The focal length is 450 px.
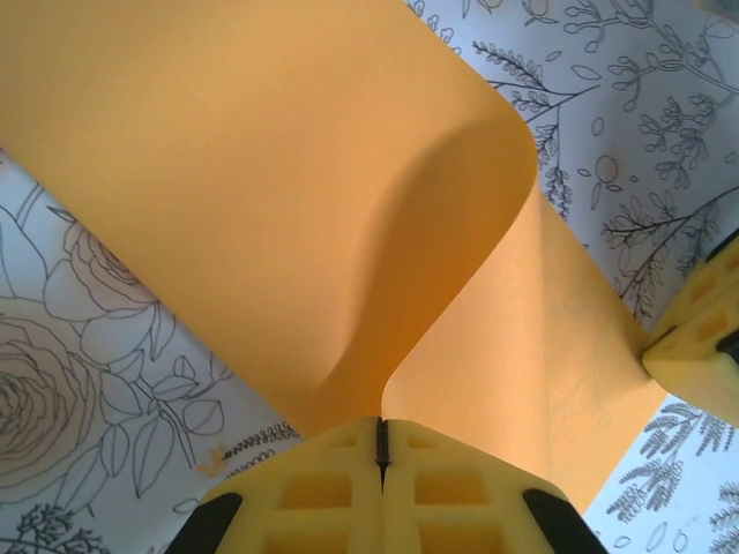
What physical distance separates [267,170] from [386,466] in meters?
0.073

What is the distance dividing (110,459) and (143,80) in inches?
3.33

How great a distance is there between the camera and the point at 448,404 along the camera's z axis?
0.385ft

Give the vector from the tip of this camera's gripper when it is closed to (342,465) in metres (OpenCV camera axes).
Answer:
(-0.007, -0.005, -0.023)

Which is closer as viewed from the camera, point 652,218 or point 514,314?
point 514,314

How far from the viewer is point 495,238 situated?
123mm

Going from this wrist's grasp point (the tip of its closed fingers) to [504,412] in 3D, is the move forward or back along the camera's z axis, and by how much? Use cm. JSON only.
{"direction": "forward", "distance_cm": 2.7}

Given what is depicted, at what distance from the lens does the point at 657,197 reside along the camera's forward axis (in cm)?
15.1

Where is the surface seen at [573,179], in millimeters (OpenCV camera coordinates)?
(62, -31, 140)

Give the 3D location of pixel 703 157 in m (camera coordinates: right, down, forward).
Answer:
(0.118, -0.043, 0.158)

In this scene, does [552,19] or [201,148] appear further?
[552,19]

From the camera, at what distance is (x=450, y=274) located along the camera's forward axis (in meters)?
0.121

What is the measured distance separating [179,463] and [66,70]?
0.293ft

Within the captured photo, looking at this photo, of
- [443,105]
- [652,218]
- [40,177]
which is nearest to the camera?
[40,177]

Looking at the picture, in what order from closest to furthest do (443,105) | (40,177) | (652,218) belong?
(40,177), (443,105), (652,218)

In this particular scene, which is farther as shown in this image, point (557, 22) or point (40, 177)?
point (557, 22)

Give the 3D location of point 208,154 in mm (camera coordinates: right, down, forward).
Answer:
(-38, -29, 103)

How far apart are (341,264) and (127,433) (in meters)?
0.062

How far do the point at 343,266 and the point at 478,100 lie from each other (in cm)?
6.1

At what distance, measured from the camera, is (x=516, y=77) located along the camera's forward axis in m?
0.134

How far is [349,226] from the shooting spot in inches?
4.51

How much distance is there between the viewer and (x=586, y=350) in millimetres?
140

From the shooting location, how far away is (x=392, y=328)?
4.61 inches

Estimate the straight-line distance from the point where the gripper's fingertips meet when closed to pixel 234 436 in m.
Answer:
0.037

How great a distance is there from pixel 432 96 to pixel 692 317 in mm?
99

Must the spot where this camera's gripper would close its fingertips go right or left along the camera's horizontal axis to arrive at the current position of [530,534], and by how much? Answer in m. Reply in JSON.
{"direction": "right", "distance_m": 0.017}

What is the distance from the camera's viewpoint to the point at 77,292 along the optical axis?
9.7 cm
